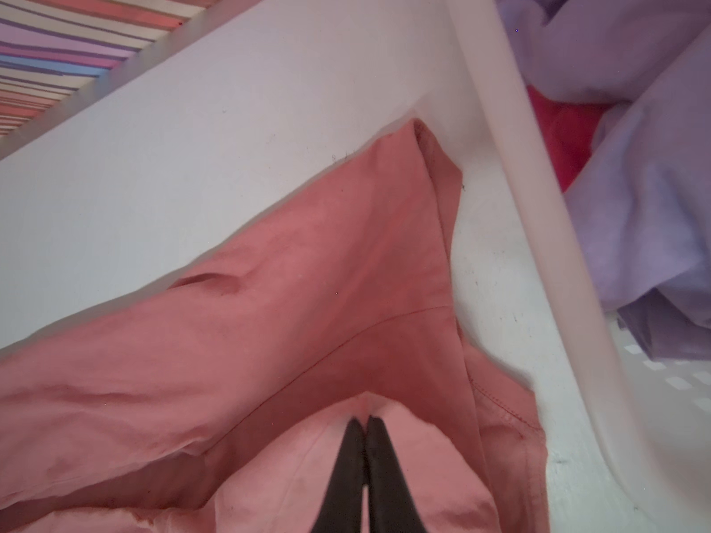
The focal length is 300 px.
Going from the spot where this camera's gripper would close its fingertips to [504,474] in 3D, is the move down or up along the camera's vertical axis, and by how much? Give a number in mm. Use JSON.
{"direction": "down", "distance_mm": 77}

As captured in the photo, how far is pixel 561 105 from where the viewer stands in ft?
0.482

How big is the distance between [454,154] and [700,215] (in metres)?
0.124

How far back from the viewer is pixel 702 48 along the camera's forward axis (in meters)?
0.098

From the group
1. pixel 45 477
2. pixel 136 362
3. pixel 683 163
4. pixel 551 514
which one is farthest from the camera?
pixel 45 477

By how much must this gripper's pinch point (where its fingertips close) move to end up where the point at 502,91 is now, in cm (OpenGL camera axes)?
(4.7, 10.4, -0.2)

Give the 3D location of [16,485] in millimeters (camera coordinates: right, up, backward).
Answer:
(-336, -204, -306)

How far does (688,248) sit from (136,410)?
37.8cm

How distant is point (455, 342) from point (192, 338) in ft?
0.686

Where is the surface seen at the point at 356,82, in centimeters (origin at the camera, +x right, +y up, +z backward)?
(0.1, 12.5, -21.6)

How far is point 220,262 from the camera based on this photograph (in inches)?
9.69

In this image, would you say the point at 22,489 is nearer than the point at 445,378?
No

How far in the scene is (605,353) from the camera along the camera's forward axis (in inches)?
3.60

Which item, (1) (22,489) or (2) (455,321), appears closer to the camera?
(2) (455,321)

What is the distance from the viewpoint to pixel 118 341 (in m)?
0.267

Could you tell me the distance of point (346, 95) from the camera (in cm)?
21.9

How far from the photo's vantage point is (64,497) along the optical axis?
0.291m

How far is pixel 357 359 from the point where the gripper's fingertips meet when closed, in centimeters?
12.3

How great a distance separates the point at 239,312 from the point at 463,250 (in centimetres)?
17.8

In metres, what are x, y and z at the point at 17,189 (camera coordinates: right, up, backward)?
(-0.340, 0.073, -0.309)

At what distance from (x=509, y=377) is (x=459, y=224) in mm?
99

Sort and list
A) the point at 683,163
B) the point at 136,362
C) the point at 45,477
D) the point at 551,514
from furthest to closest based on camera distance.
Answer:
1. the point at 45,477
2. the point at 136,362
3. the point at 551,514
4. the point at 683,163

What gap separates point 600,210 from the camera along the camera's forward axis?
0.122m

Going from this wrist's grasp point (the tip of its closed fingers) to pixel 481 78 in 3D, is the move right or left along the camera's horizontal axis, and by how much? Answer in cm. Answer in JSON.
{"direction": "right", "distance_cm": 4.1}

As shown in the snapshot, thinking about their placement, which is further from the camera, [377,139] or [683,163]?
[377,139]

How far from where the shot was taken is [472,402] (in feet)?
0.634

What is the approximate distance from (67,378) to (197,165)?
0.226 metres
